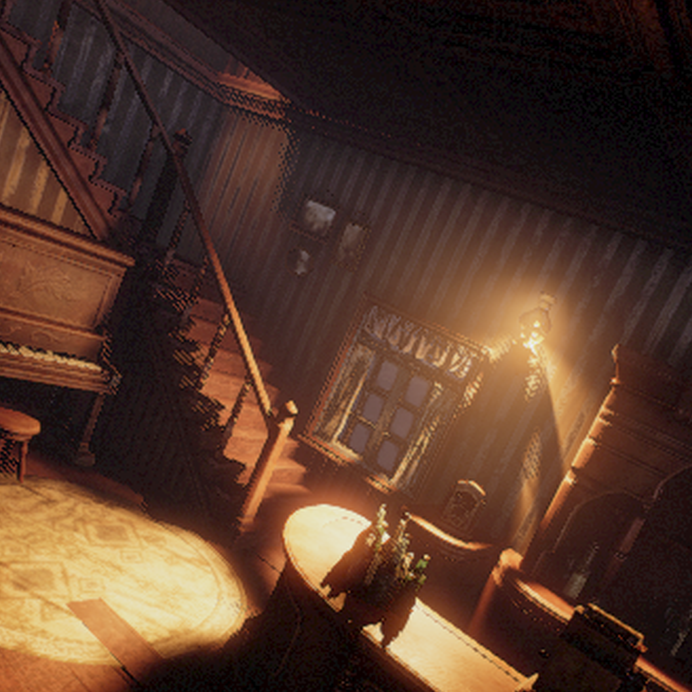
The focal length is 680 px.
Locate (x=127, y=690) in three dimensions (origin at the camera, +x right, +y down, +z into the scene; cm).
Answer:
(-118, 185, 343)

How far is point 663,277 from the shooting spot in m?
5.41

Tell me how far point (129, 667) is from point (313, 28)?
4461 mm

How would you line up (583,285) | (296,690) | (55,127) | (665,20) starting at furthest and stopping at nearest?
(55,127), (583,285), (296,690), (665,20)

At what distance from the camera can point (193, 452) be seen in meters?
6.20

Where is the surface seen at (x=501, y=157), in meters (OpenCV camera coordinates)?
(1.34, -1.55, 6.08)

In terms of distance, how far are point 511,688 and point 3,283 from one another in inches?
194

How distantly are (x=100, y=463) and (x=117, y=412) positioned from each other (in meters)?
0.68

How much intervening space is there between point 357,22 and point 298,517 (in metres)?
3.20

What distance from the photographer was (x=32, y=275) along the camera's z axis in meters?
5.89

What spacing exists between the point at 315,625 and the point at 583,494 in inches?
103

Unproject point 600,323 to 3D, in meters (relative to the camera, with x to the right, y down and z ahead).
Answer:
(2.12, -0.16, 5.62)

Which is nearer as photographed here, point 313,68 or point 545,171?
point 545,171

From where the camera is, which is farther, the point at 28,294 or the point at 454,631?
the point at 28,294

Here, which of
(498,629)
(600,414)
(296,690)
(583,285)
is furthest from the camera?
(583,285)

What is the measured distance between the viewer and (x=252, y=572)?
5.40m

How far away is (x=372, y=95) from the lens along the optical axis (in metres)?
6.22

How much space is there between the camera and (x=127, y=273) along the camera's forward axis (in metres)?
7.10

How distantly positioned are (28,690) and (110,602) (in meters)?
1.00

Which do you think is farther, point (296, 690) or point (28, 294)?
point (28, 294)

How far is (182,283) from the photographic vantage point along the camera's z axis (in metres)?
7.35

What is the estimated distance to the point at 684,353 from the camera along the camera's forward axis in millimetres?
5178

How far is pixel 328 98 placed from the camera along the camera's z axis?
701 centimetres
